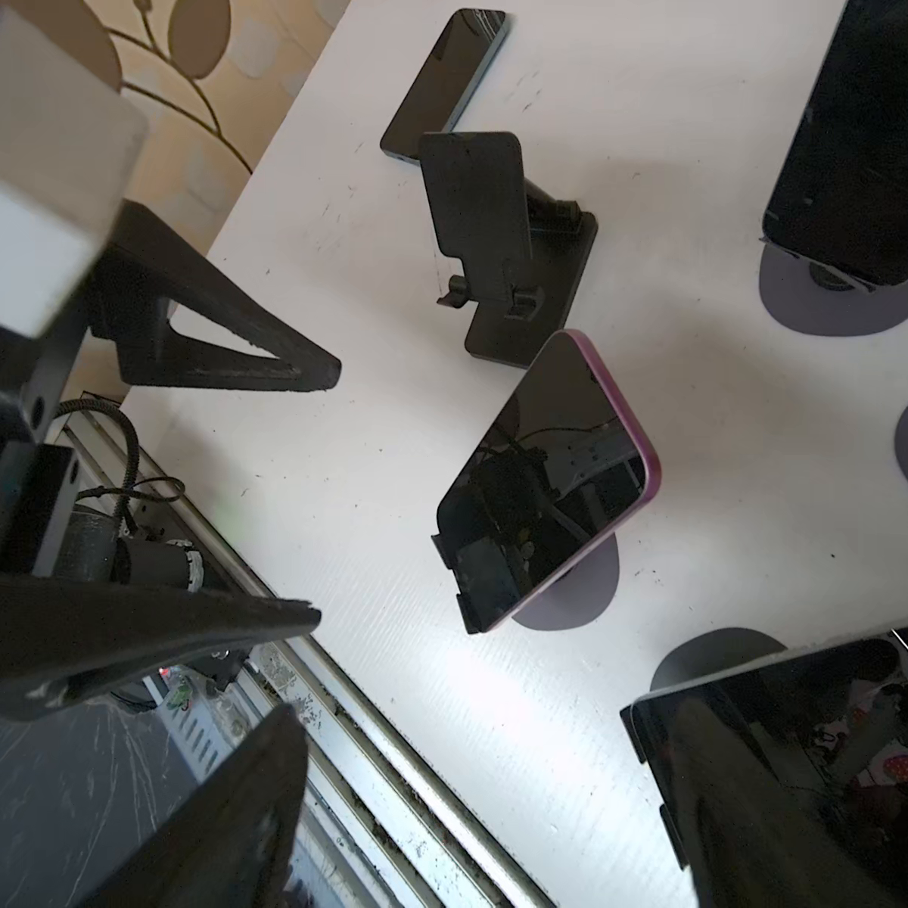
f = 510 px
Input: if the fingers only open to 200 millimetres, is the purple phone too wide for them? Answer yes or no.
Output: No.
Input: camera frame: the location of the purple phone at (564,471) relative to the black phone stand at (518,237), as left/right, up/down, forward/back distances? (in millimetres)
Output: 11 millimetres right / 119 millimetres down / 90 millimetres back.
